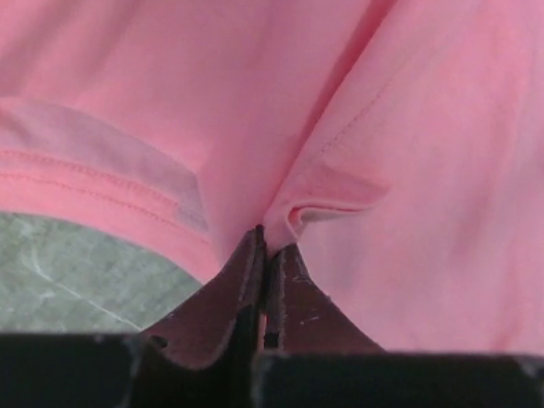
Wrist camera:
If I'm looking through this camera, how far away is the point at (422, 44)? In centimeters, please. Format: JSON
Answer: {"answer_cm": 17.4}
I'm trying to tell which is farther from the camera, the point at (404, 209) or the point at (166, 133). Format: JSON
Answer: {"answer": "point at (404, 209)"}
In this picture, how far from the camera is the point at (338, 37)? In centimeters, please. Format: JSON
Answer: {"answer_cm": 16.7}
